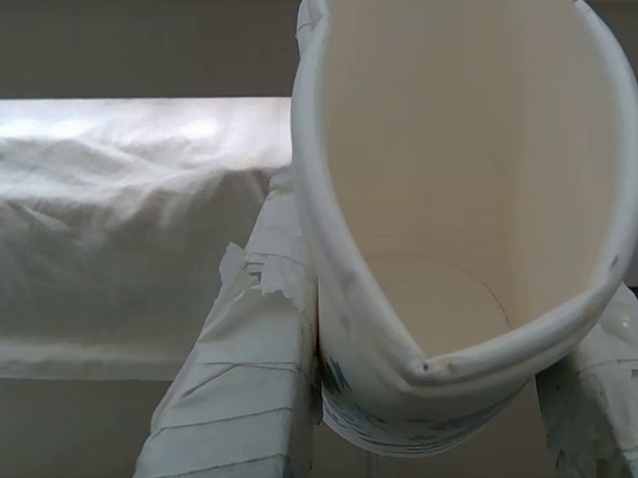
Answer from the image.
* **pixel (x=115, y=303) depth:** 82 centimetres
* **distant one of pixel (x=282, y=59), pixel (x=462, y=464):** pixel (x=462, y=464)
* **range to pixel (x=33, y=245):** 81 centimetres
